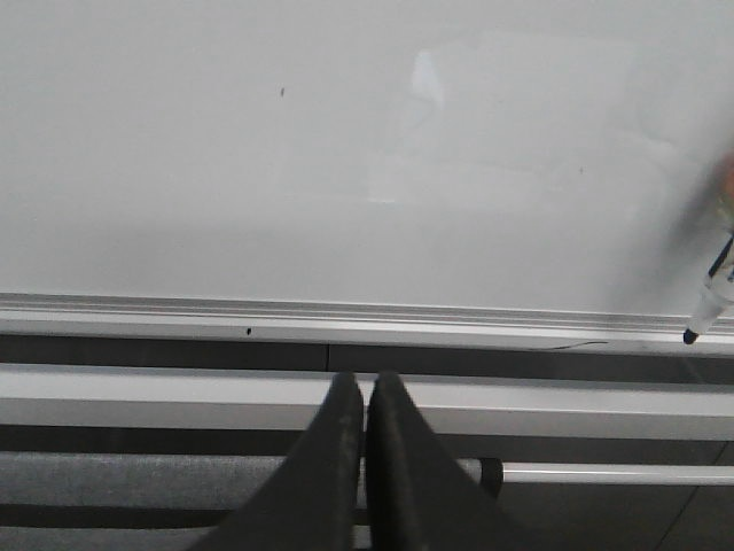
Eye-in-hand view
distance from camera to the spot at 224,74 ... 17 centimetres
the spot at 258,46 distance to camera ... 17 centimetres
range to the spot at 520,233 ... 21 centimetres
depth of the spot at 270,463 ... 27 centimetres
distance from camera to the spot at 34,270 ... 21 centimetres
the spot at 574,470 depth (from camera) ... 29 centimetres
